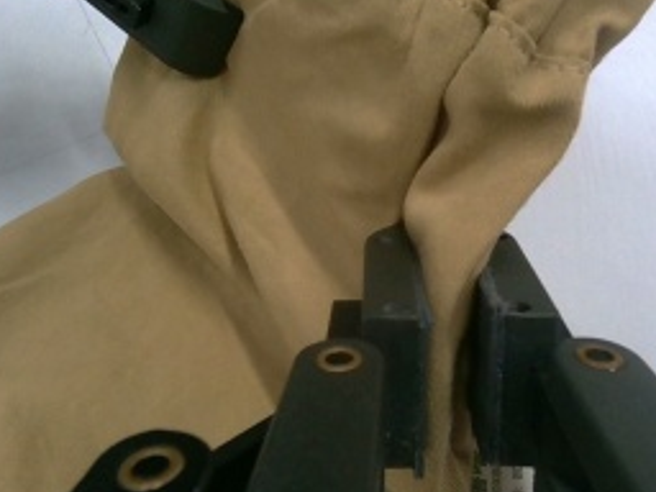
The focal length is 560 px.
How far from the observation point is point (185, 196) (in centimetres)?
14.5

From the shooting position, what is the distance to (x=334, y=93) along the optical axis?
3.67 inches

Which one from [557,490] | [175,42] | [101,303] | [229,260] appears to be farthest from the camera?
[101,303]

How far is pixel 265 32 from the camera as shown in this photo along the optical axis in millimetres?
100

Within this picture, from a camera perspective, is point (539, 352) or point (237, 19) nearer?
point (539, 352)

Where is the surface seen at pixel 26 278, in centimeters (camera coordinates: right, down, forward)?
(-9.5, 1.0, 18.7)

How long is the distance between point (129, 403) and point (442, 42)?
0.119m

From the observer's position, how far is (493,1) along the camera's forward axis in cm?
7.8

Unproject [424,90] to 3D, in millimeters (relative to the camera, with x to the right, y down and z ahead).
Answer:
(15, -24, 83)

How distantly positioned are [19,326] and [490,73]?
0.161m

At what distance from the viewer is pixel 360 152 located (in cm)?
9.3

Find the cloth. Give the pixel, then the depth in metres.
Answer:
(380, 96), 0.088 metres

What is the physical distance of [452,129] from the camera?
82 millimetres

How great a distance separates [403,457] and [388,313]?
0.067 ft

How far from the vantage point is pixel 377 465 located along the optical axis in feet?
0.173

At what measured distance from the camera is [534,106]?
0.244 ft

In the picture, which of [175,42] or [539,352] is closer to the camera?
[539,352]

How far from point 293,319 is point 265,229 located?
0.021m
